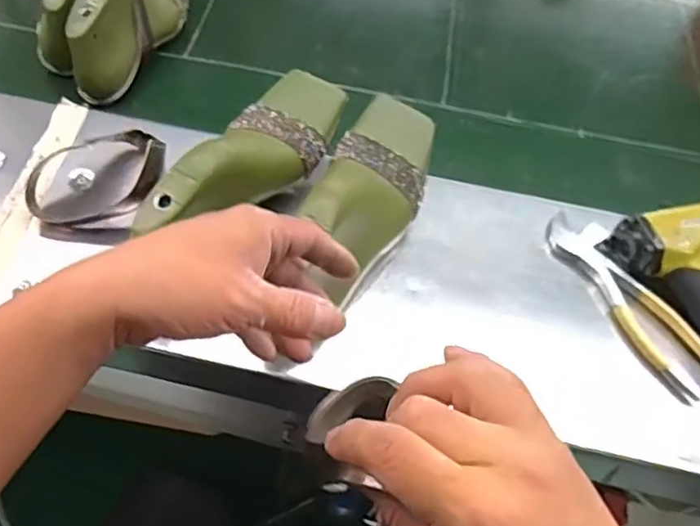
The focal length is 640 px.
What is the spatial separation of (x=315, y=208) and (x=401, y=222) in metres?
0.118

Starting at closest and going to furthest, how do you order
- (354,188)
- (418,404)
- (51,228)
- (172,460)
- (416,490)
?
(416,490)
(418,404)
(354,188)
(51,228)
(172,460)

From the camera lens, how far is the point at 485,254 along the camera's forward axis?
582 millimetres

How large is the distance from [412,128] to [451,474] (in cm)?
38.7

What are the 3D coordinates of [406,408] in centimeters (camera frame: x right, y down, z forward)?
(2.2, 6.2, 26.7)

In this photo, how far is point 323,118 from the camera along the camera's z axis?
57.9 cm

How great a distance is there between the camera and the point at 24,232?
0.533m

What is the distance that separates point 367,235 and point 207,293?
9.33 inches

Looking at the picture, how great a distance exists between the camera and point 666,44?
2.990 ft

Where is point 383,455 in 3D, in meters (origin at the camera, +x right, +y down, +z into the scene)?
(0.012, 0.077, 0.250)

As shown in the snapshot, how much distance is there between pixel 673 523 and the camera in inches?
33.91

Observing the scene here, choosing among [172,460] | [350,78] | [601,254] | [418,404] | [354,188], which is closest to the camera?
[418,404]

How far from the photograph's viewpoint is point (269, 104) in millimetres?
582

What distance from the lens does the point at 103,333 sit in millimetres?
296

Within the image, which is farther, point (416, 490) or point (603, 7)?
point (603, 7)

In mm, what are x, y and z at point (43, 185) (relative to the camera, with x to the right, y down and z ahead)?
(-282, -70, 556)

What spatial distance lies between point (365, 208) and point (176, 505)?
330mm

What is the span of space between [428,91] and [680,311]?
366 mm

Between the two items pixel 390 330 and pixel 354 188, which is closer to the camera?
pixel 354 188

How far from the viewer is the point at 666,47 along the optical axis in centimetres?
91.0

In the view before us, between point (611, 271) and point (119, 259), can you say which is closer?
point (119, 259)

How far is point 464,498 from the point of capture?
0.768ft

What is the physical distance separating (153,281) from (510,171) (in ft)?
1.825
